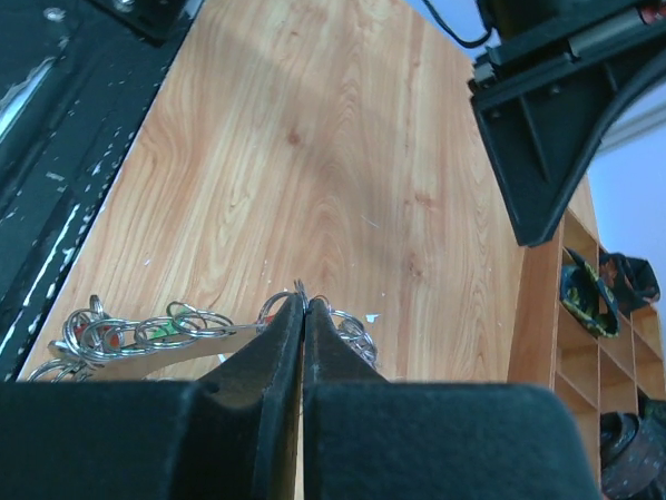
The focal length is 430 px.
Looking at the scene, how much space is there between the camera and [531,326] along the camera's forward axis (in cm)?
48.5

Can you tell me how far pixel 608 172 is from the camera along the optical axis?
824 millimetres

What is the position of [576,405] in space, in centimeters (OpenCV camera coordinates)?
(26.3, 16.8, 46.8)

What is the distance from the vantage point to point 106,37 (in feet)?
1.01

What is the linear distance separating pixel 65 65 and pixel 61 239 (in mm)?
124

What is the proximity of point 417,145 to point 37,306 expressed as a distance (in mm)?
410

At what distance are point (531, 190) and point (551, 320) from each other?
0.948ft

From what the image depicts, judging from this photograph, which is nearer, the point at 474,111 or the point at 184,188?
the point at 474,111

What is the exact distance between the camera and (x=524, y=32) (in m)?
0.21

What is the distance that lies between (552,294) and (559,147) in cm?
31.5

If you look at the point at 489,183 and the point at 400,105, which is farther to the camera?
the point at 489,183

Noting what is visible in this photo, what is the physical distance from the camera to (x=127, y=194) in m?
0.28

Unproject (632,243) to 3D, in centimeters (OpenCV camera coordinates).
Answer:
(50.4, -1.1, 73.5)

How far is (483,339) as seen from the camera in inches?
18.17

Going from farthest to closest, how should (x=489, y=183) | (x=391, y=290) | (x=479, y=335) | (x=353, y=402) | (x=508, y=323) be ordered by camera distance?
1. (x=489, y=183)
2. (x=508, y=323)
3. (x=479, y=335)
4. (x=391, y=290)
5. (x=353, y=402)

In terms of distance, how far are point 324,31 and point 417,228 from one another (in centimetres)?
23.9

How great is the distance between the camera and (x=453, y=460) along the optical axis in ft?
0.10

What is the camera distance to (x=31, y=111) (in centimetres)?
26.3

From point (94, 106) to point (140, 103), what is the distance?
3.3cm

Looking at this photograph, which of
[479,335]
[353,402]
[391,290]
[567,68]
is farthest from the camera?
[479,335]

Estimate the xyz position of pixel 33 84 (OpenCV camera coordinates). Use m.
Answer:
(-0.188, -0.105, 0.267)

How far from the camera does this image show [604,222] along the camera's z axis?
790 mm

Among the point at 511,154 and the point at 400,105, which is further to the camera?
the point at 400,105
